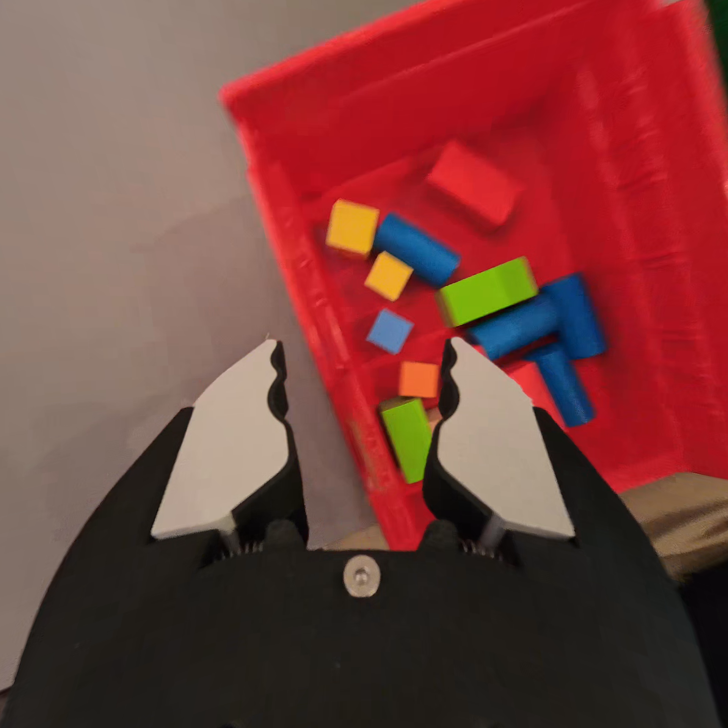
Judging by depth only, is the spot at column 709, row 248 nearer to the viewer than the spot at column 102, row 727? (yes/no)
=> no
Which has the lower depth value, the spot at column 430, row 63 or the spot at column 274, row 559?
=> the spot at column 274, row 559
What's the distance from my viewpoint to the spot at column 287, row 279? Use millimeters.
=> approx. 147 millimetres
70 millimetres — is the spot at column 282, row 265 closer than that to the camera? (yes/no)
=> no
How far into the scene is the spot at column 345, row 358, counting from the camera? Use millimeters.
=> approx. 200 millimetres
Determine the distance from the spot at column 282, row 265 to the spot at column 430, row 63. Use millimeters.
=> approx. 130 millimetres
